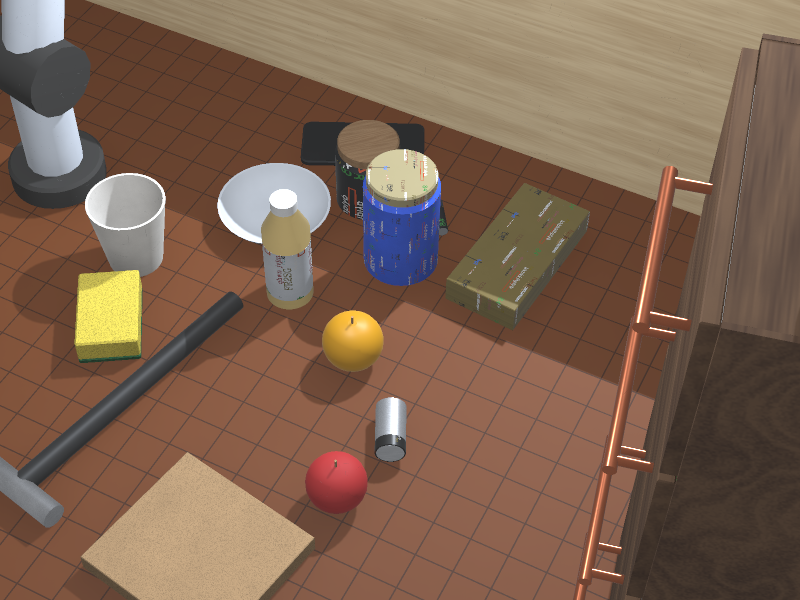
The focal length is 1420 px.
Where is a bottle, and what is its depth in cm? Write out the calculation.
Pixel: (287, 252)
Endpoints: (263, 251), (310, 247)
Apparent size = √((310 − 263)² + (251 − 247)²) = 47 px
Actual size ≈ 5.2 cm
Depth = focal length × actual size / apparent size = 1420 × 5.2 / 47 = 157.1 cm
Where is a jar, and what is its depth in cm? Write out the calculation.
Pixel: (401, 217)
Endpoints: (402, 149), (402, 285)
Apparent size = 285 − 149 = 136 px
Actual size ≈ 16.1 cm
Depth = focal length × actual size / apparent size = 1420 × 16.1 / 136 = 168.1 cm
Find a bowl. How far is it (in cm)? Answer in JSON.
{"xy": [255, 191], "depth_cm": 174.8}
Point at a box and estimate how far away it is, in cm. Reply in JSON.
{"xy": [198, 542], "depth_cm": 140.9}
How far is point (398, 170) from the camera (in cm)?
157.7
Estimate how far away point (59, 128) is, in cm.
167.2
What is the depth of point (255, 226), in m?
1.714
